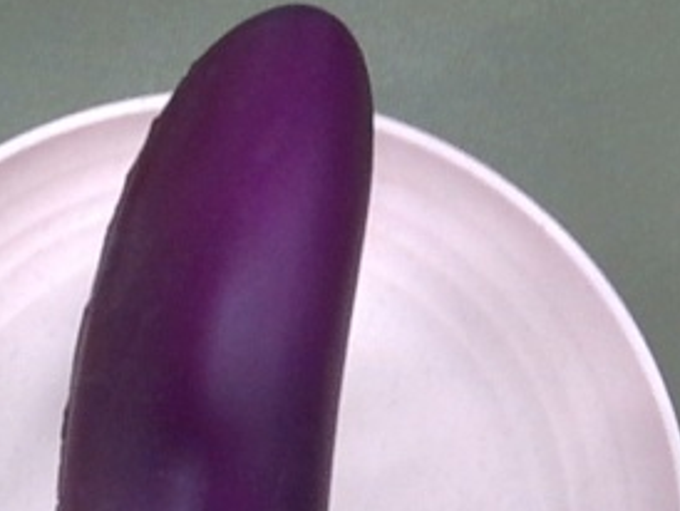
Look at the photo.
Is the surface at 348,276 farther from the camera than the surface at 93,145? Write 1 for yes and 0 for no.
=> 0
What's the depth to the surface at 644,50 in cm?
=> Approx. 24.3 centimetres.
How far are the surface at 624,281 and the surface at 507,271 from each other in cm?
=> Approx. 3.9 centimetres.
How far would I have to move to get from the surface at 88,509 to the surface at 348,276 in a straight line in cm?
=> Approx. 4.5 centimetres.
